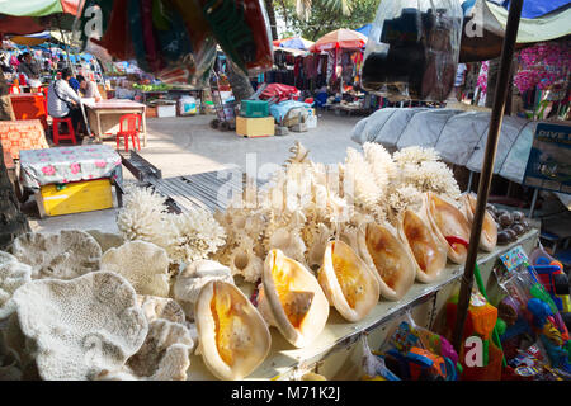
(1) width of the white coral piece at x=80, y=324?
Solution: approximately 0.8 feet
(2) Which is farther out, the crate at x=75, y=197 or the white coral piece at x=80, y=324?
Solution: the crate
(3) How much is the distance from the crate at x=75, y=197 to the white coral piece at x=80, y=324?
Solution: approximately 7.9 feet
